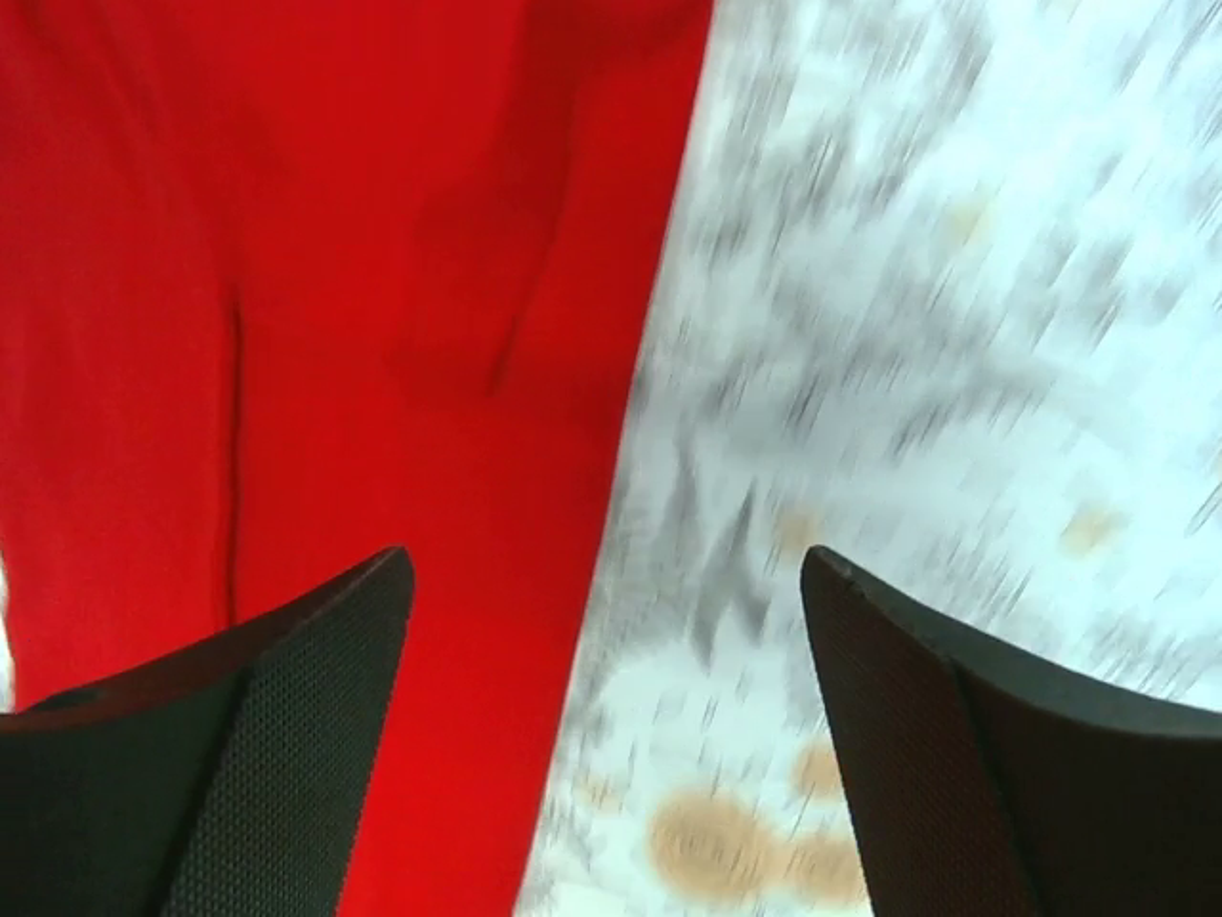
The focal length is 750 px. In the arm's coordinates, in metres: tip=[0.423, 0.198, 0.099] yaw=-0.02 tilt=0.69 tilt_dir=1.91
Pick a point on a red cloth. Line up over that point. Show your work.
Red cloth: at (329, 249)
Where the gripper would land: (687, 466)
Offset right in the image ≈ -0.116 m
Offset up in the image ≈ 0.066 m
Image right, in the arm's axes = (cos(yaw), sin(yaw)) = (cos(-0.02), sin(-0.02)) = (1.000, -0.020)
Image up, in the arm's axes = (-sin(yaw), cos(yaw)) = (0.020, 1.000)
Move = offset right × image right + offset up × image up = -0.116 × (1.000, -0.020) + 0.066 × (0.020, 1.000) = (-0.115, 0.068) m
New position = tip + move = (0.423, 0.198) + (-0.115, 0.068) = (0.308, 0.266) m
Distance to move = √((-0.115)² + 0.068²) = 0.134 m
Already lined up (within 0.02 m)? 0.134 ≥ 0.02, so no
